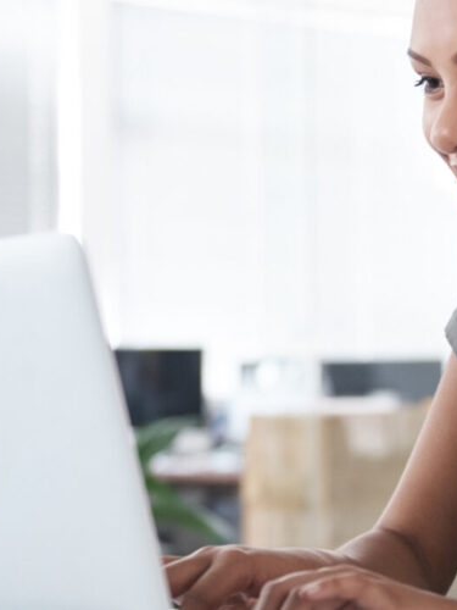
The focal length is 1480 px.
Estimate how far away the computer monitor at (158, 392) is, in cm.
408.6
